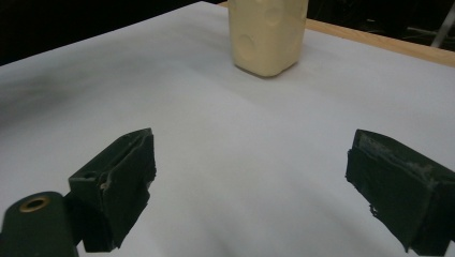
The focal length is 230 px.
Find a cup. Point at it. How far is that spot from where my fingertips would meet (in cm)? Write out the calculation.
Where the fingertips would meet: pixel (245, 141), depth ≈ 11.2 cm
Cup: pixel (268, 34), depth ≈ 27.5 cm
Ahead = object depth - fingertip depth = 27.5 - 11.2 = 16.3 cm
Right of the fingertips ≈ 4.0 cm
Down from the fingertips ≈ -11.7 cm
Distance = √(ahead² + right² + down²) = √(16.3² + 4.0² + (-11.7)²) = 20.5 cm
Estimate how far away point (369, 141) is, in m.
0.08
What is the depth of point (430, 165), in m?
0.06
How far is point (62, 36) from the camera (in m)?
0.54
